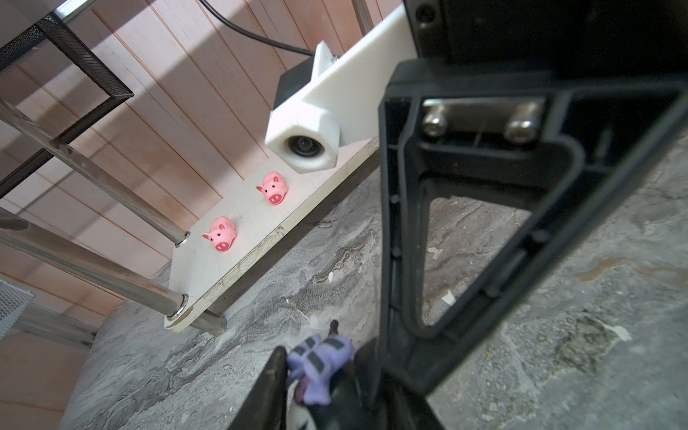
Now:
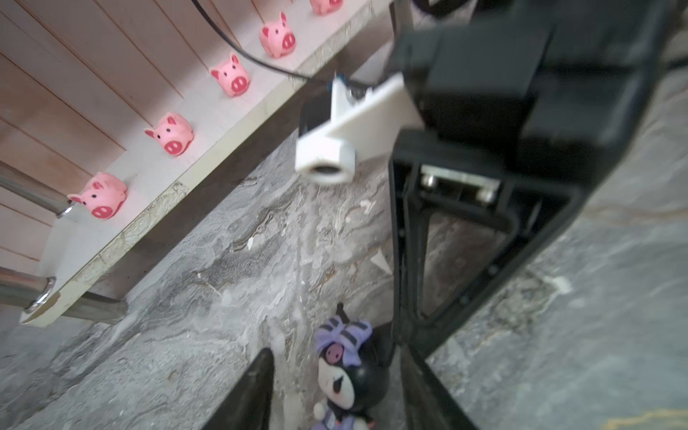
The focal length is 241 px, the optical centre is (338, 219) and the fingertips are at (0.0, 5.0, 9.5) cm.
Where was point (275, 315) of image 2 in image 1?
[359, 339]
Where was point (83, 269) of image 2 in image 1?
[210, 290]
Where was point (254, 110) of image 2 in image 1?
[338, 172]
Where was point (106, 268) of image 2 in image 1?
[224, 290]
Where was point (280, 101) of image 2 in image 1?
[357, 164]
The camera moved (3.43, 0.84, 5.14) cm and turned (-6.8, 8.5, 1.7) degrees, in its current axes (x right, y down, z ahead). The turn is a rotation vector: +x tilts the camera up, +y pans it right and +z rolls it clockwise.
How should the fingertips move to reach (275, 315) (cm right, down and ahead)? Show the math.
In image 1: (359, 339)
Lens distortion: small
With the camera's turn undone = (359, 339) rotated by (6.8, -8.5, -1.7) degrees = (326, 305)
Parallax in x = 326 - 275 = 51 px
Pixels from centre = 326 - 338 = -12 px
Depth = (focal length · move right - pixels from centre · move ahead) / parallax = (241 · 3.43 - (-12) · 5.14) / 51 = (826.63 - (-61.68)) / 51 = 888.31 / 51 = 17.4 cm
Right of the camera ≈ -4.5 cm
Down from the camera ≈ 6.5 cm
Offset = (right, down, depth) - fingertips = (-4.5, 6.5, 17.4) - (0.0, 5.0, 9.5) = (-4.5, 1.5, 7.9) cm
Would the fingertips close on that exact spot? no
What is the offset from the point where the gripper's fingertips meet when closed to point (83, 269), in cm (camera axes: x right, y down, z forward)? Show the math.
In image 1: (210, 290)
Lens distortion: small
With the camera's turn undone = (210, 290) rotated by (6.8, -8.5, -1.7) degrees = (167, 269)
Parallax in x = 167 - 83 = 84 px
Pixels from centre = 167 - 338 = -171 px
Depth = (focal length · move right - pixels from centre · move ahead) / parallax = (241 · 3.43 - (-171) · 5.14) / 84 = (826.63 - (-878.94)) / 84 = 1705.57 / 84 = 20.3 cm
Right of the camera ≈ -21.5 cm
Down from the camera ≈ 3.9 cm
Offset = (right, down, depth) - fingertips = (-21.5, 3.9, 20.3) - (0.0, 5.0, 9.5) = (-21.5, -1.1, 10.8) cm
Would the fingertips close on that exact spot? no
